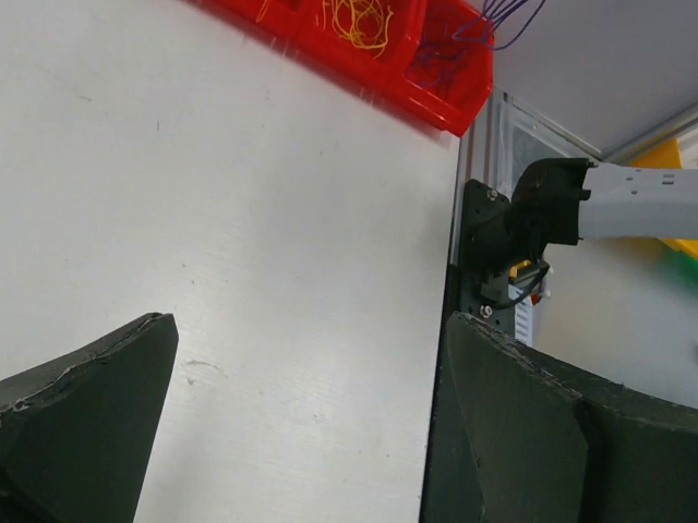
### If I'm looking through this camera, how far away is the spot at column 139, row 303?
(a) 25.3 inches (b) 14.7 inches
b

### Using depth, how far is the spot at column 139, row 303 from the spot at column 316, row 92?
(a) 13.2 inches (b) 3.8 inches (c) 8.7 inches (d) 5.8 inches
a

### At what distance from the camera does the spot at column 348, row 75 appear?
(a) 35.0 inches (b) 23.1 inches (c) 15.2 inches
b

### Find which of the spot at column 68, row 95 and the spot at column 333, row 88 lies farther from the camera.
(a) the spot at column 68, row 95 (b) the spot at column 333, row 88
b

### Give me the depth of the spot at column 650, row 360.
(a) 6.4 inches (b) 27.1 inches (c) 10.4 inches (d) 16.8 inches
b

